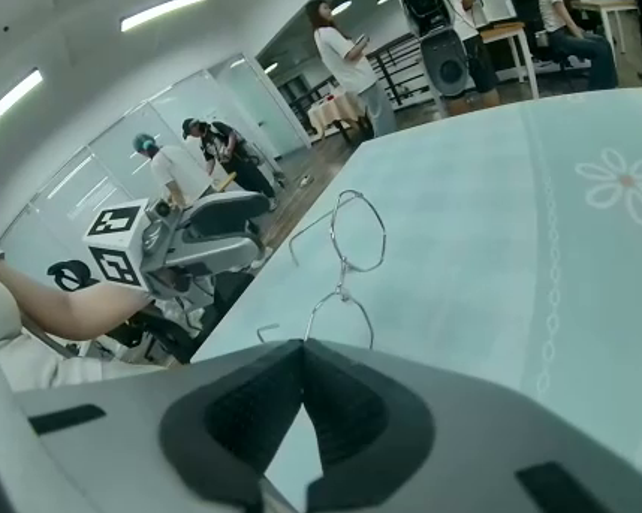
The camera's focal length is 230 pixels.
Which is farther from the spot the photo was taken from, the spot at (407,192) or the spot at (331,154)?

The spot at (331,154).

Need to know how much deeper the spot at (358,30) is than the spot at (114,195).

1.7 ft.

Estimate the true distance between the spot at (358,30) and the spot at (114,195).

15.9 ft.

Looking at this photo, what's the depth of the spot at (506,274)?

0.7 ft.

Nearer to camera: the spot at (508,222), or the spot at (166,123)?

The spot at (508,222).

